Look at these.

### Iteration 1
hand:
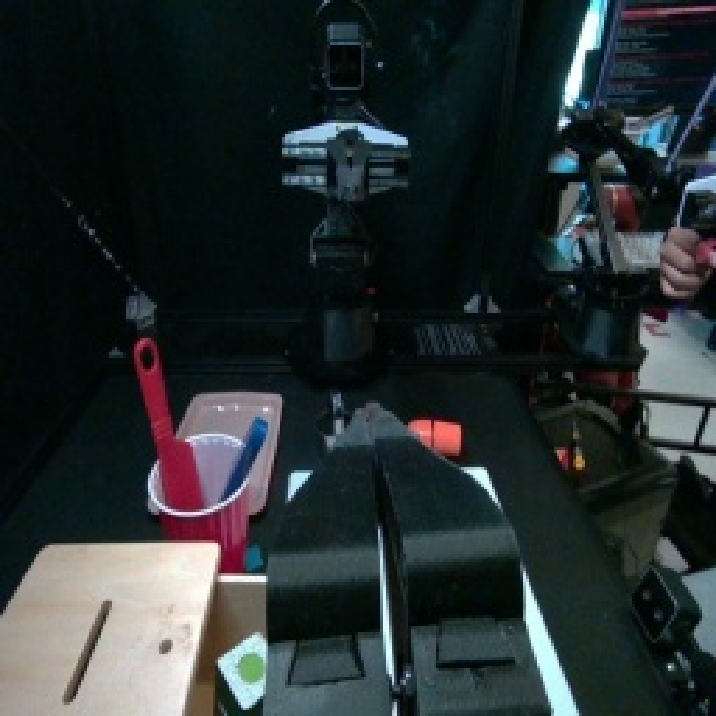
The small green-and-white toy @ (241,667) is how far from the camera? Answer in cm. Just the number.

29.7

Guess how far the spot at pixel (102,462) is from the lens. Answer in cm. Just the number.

59.3


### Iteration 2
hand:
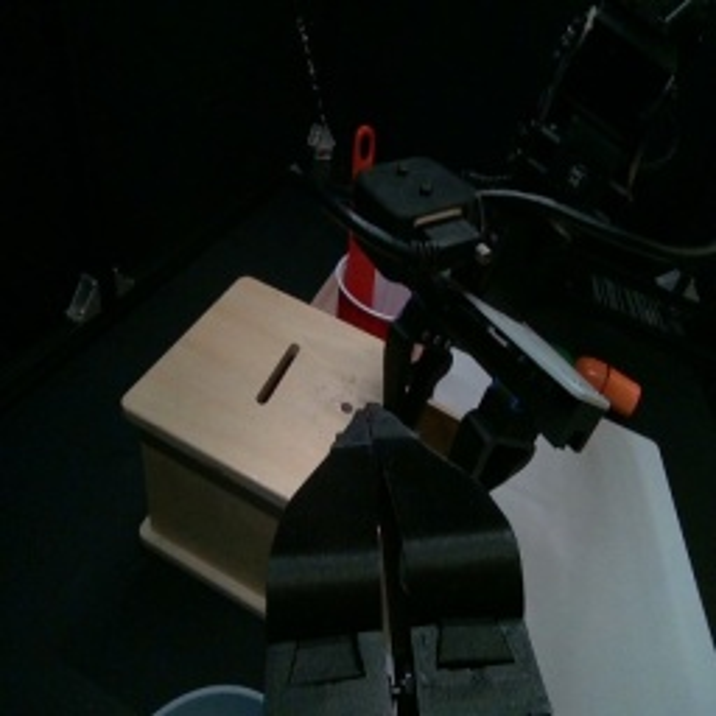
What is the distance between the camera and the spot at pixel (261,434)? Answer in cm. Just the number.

26.6

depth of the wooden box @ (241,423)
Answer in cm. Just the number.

26.9

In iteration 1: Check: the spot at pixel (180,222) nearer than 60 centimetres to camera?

No

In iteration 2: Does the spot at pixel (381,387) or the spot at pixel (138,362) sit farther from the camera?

spot at pixel (138,362)

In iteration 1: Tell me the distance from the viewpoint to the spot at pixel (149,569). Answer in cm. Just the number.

33.7

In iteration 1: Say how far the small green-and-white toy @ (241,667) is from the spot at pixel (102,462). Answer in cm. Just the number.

40.8

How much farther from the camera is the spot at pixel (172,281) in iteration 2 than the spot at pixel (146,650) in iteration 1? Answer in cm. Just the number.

24.1

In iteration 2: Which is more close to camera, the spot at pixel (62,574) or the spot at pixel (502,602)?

spot at pixel (502,602)

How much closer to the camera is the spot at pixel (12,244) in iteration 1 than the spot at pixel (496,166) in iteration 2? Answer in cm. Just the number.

25.4

